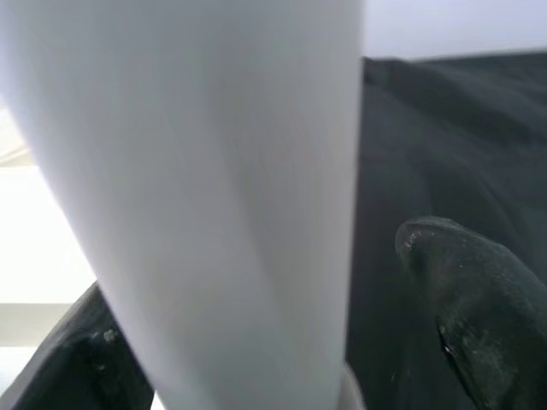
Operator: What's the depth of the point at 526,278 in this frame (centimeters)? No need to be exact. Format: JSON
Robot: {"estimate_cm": 7}
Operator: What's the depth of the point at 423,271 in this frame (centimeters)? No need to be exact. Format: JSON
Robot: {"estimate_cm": 8}
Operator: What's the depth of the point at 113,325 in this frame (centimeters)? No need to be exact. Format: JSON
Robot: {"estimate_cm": 7}
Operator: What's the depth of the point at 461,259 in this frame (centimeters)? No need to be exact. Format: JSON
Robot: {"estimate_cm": 7}
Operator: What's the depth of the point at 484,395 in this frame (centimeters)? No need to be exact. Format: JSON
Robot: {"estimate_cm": 7}
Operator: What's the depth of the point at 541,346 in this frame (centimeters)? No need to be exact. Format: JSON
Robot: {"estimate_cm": 5}
